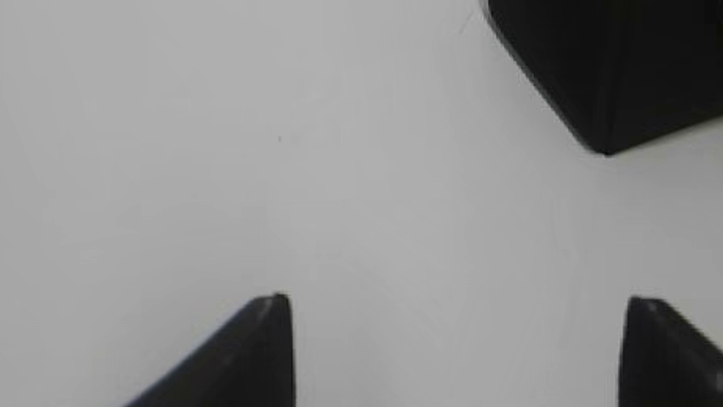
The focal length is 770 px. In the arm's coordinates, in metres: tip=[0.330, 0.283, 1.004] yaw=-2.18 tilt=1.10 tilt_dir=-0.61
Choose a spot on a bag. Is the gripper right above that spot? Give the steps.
Bag: pixel (645, 3)
Going straight down, the gripper lands: below the picture
Gap right in the picture ≈ 0.105 m
Gap up in the picture ≈ 0.273 m
Picture right, in the arm's axes = (cos(yaw), sin(yaw)) = (cos(-2.18), sin(-2.18)) = (-0.572, -0.820)
Picture up, in the arm's axes = (-sin(yaw), cos(yaw)) = (0.820, -0.572)
Move = gap right * picture right + gap up * picture up = 0.105 * (-0.572, -0.820) + 0.273 * (0.820, -0.572) = (0.164, -0.242) m
Target = tip + move = (0.330, 0.283) + (0.164, -0.242) = (0.494, 0.041) m
Length of the move = sqrt(0.164^2 + (-0.242)^2) = 0.292 m
Lined up (within 0.02 m)? 0.292 >= 0.02, so no
